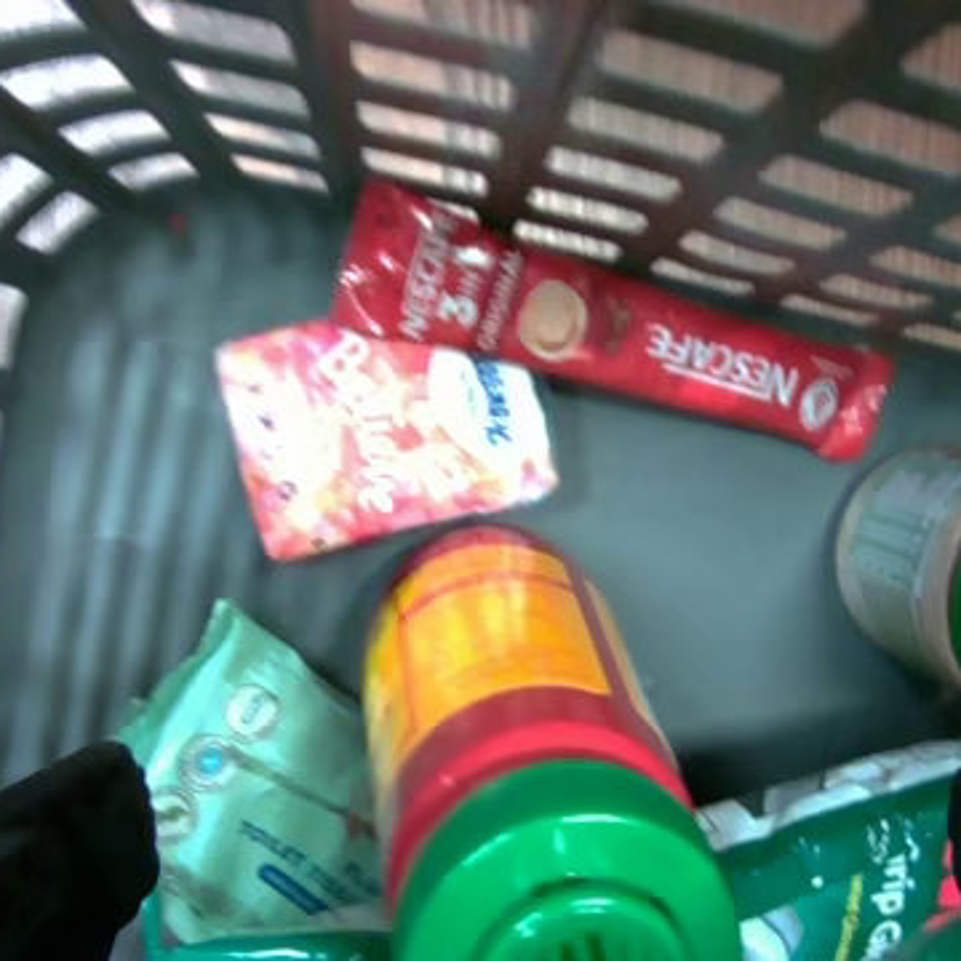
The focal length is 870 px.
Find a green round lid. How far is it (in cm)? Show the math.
Position in the image: (567, 871)
Edge pixels: (417, 860), (714, 860)
Apparent span = 714 − 417 = 297 px
Actual span ≈ 3.4 cm
Depth = focal length × actual span / apparent span = 870 × 3.4 / 297 = 10.0 cm
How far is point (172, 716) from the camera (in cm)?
21.0
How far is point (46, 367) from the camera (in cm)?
21.4
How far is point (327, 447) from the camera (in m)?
0.207
